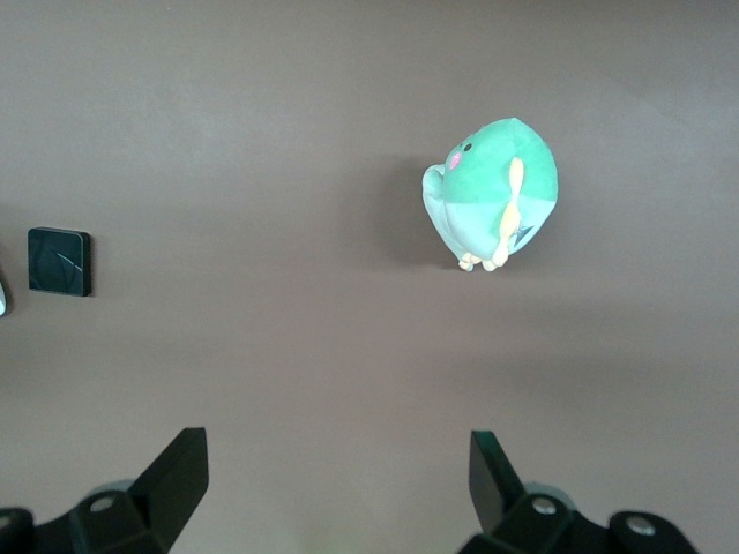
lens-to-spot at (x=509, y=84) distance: 53.1 cm
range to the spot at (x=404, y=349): 59.4 cm
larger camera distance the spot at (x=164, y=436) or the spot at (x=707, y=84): the spot at (x=164, y=436)
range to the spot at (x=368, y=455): 62.2 cm
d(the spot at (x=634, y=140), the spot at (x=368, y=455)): 53.3 cm
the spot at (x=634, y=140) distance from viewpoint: 53.8 cm
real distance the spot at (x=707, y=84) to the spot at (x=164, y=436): 83.2 cm
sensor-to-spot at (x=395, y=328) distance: 58.9 cm
